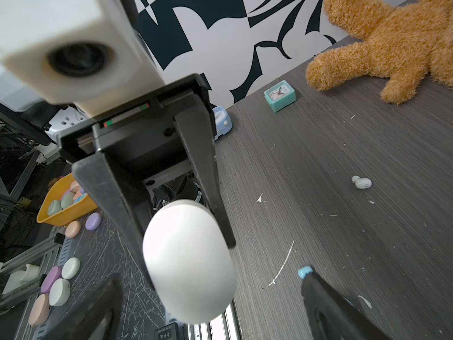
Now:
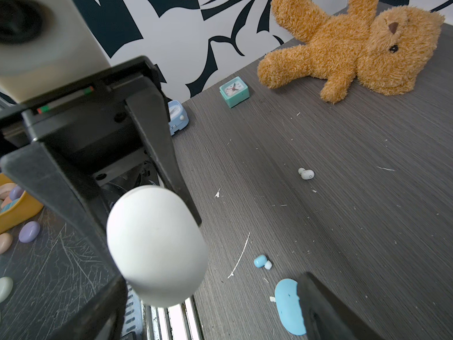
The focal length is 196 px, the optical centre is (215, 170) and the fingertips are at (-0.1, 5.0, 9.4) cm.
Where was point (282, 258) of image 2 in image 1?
[330, 273]
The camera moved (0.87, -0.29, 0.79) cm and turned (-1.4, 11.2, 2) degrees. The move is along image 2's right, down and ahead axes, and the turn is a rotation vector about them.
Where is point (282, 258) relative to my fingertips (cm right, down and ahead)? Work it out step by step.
Match in image 1: (330, 273)
Lens distortion: small
With the camera's turn undone = (330, 273) rotated by (1.4, -11.2, -2) degrees = (285, 255)
Parallax in x = 285 - 282 = 3 px, too small to triangulate
Depth: about 30.9 cm
Right of the camera: about 10.7 cm
Down from the camera: about 13.1 cm
Offset = (right, down, depth) - fingertips = (10.7, 13.1, 30.9) - (-0.1, 5.0, 9.4) = (10.8, 8.1, 21.5) cm
Between the fingers? no
